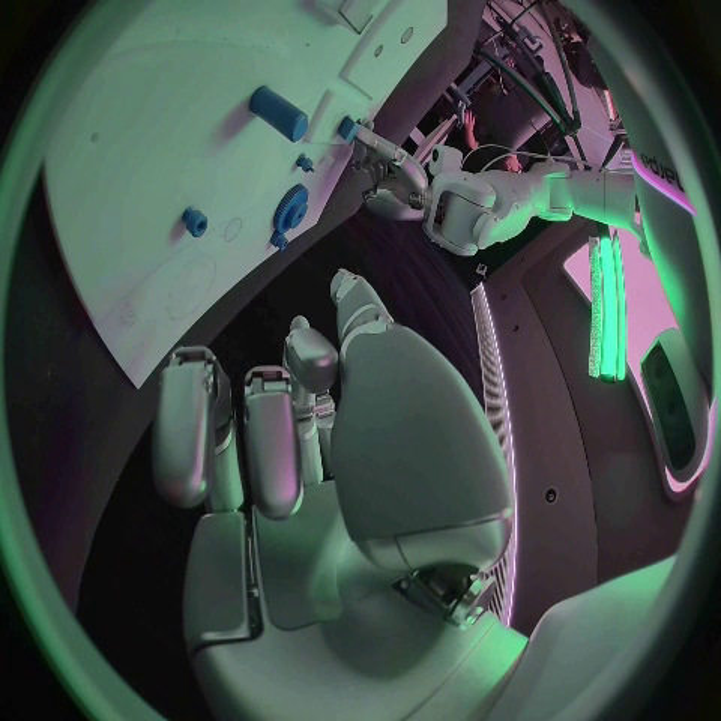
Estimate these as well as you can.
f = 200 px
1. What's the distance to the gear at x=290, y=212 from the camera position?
approx. 22.9cm
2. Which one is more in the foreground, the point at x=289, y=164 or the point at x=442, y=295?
the point at x=289, y=164
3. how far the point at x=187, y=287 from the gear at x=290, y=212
approx. 15.0cm
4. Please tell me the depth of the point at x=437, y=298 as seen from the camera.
approx. 189.7cm
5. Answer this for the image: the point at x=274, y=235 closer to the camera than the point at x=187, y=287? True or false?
false
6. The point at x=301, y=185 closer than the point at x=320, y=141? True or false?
false
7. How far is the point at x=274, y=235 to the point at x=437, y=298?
approx. 193.8cm
